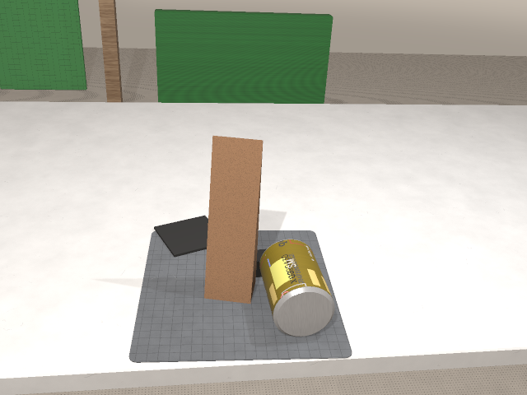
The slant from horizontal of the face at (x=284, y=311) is 90 degrees.
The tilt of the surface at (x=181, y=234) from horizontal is 0 degrees.
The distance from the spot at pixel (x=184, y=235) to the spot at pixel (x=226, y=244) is 165 mm.
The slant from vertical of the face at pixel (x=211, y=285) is 13 degrees.
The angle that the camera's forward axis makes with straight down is 62 degrees.
